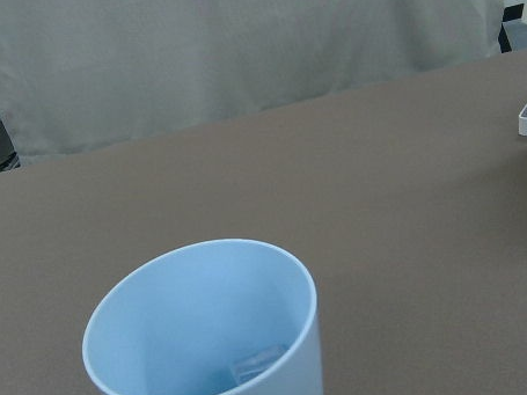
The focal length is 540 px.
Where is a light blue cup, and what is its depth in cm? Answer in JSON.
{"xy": [217, 314], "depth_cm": 21.3}
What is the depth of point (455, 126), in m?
0.419
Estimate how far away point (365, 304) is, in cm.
27.4
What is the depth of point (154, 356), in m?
0.206
